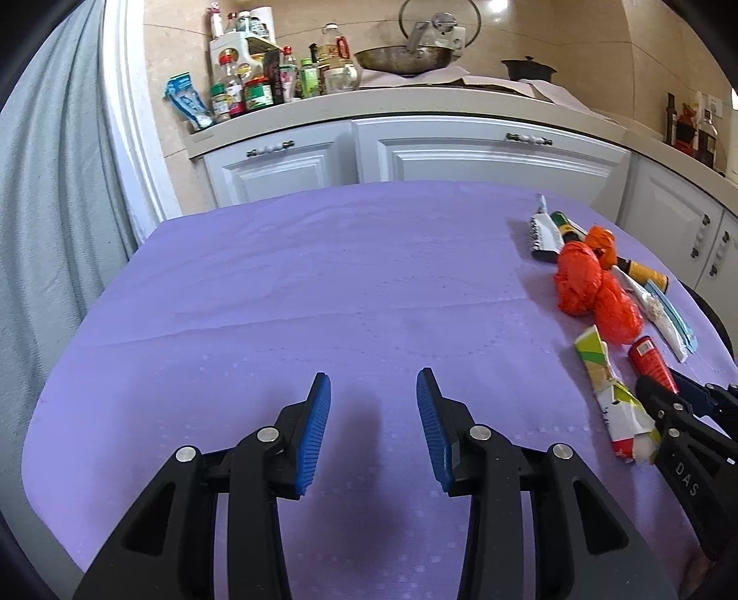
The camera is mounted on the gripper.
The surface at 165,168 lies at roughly 432 mm from the camera.
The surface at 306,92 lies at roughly 641 mm from the camera.
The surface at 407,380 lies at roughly 158 mm from the camera.
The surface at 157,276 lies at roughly 283 mm from the camera.
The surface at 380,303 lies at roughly 210 mm from the camera.
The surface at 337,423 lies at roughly 140 mm from the camera.
